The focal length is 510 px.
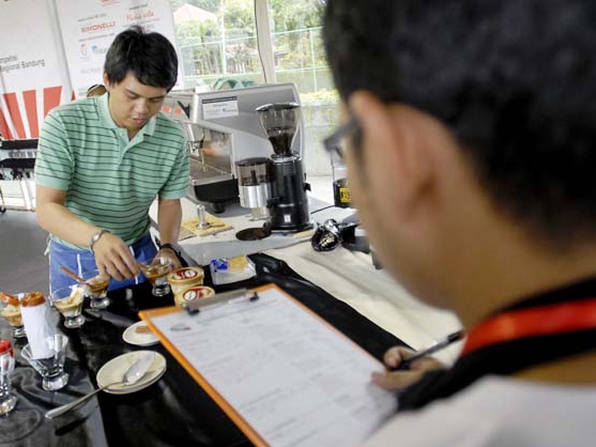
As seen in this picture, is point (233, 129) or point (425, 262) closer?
point (425, 262)

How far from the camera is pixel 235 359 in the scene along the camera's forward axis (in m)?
0.94

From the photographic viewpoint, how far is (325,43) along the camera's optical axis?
42 centimetres

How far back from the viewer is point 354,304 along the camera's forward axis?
1.27 meters

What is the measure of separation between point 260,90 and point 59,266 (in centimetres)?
110

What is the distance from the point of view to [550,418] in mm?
311

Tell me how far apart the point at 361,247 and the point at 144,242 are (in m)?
0.92

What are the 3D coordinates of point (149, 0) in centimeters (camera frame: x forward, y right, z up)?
(433, -127, 190)

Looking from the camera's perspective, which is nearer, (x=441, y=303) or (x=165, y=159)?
(x=441, y=303)

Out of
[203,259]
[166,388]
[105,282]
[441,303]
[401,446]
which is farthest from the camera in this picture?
[203,259]

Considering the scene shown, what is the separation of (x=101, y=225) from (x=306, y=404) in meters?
1.33

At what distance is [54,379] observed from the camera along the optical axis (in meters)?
1.05

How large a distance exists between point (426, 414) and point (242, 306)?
82 centimetres

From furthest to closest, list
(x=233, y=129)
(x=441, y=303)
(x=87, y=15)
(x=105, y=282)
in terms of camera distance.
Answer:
1. (x=87, y=15)
2. (x=233, y=129)
3. (x=105, y=282)
4. (x=441, y=303)

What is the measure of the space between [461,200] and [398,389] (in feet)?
1.54

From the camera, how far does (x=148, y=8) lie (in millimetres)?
4359

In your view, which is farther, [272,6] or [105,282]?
[272,6]

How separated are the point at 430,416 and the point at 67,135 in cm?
167

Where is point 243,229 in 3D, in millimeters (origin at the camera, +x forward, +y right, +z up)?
(2048, -220, -24)

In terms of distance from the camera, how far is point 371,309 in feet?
4.05

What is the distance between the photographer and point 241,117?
220 cm

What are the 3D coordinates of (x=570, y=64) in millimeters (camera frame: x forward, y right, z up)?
(302, 162, 94)

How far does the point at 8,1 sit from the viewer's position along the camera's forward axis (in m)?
5.33
